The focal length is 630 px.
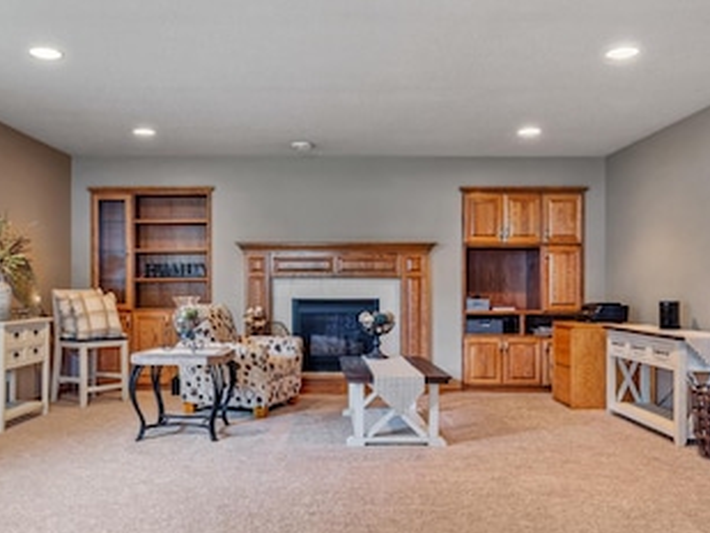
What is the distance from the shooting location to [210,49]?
141 inches

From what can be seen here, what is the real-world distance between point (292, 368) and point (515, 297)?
287 centimetres

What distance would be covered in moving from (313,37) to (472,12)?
0.86m

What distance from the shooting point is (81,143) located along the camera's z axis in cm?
610

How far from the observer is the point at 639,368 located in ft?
19.0

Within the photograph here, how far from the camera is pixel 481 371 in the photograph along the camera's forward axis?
22.0 feet

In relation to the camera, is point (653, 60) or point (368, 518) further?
point (653, 60)

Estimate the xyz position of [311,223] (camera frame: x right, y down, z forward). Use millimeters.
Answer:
(-483, -462, 6831)

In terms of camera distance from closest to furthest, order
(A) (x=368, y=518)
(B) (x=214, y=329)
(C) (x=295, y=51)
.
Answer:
(A) (x=368, y=518) < (C) (x=295, y=51) < (B) (x=214, y=329)

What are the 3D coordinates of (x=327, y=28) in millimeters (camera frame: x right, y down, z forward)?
(-149, -1251, 3310)

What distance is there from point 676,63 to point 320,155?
3.64 meters

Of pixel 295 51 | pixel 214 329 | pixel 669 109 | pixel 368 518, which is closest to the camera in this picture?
pixel 368 518

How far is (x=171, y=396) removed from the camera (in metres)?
6.41

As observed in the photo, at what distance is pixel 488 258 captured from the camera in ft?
23.6

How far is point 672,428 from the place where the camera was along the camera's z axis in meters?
4.61

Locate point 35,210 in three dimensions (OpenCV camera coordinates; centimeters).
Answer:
(-305, -54, 594)

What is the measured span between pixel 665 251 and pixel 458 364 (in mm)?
2337

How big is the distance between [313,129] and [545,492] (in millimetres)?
3521

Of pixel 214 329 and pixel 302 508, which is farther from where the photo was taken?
pixel 214 329

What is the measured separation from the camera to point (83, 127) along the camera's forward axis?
5.45 meters

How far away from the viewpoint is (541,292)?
6.86 metres

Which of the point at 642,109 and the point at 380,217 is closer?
the point at 642,109

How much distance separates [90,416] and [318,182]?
10.7 feet
